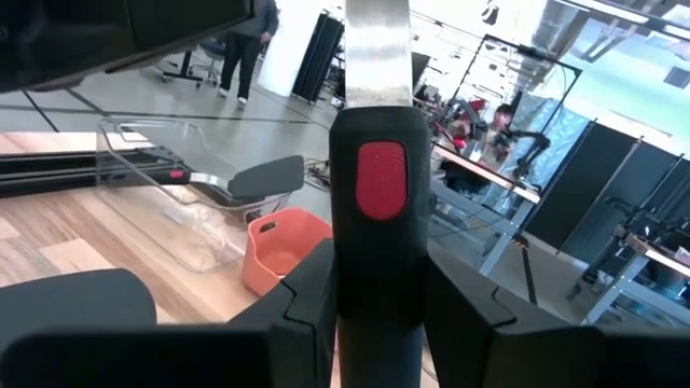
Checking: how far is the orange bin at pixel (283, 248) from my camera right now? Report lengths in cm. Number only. 54.9
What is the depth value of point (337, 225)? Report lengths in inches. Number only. 3.6
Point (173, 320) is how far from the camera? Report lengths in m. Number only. 0.368
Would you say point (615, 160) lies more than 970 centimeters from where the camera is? no
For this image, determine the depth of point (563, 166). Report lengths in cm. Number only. 419.8
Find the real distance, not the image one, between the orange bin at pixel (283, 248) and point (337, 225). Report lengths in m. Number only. 0.473
